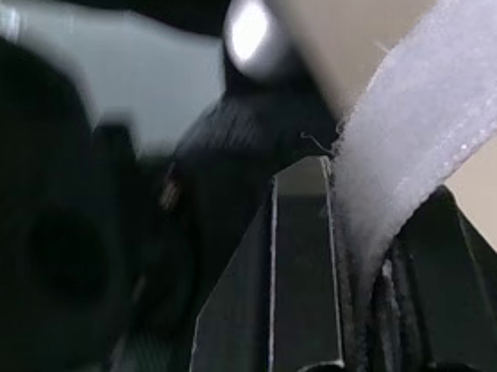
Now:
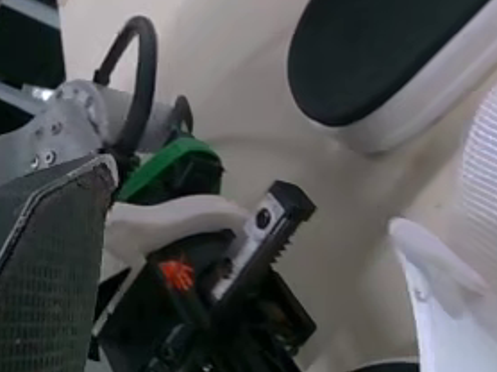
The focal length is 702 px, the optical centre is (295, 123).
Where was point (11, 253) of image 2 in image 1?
on the gripper
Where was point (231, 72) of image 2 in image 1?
out of view
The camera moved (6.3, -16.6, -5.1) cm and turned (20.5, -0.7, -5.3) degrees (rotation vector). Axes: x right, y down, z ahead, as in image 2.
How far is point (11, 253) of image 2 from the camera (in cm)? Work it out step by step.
Match in image 1: it moves with the camera, so can't triangulate
Estimated depth ≈ 6.9 cm
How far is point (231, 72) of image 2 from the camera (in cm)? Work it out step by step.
Match in image 1: out of view, so can't triangulate
Estimated depth ≈ 35.7 cm
